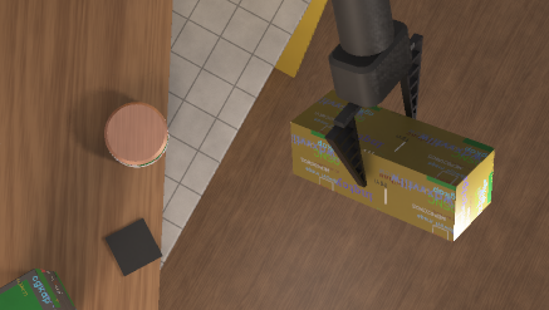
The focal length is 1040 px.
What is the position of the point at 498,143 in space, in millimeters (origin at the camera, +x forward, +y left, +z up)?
(2349, -495, 26)

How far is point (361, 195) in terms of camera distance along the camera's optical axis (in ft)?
3.44

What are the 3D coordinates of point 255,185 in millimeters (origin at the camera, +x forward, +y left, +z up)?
(2301, 42, -66)

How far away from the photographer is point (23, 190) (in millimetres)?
1392

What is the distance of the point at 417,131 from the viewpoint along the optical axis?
3.396ft

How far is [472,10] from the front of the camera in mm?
2387

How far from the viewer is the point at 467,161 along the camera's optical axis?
991mm

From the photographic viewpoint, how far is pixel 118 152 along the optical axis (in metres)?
1.37

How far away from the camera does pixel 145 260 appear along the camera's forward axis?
138.7 centimetres

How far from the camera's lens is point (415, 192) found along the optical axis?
3.275 ft

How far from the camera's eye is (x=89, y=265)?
1385mm
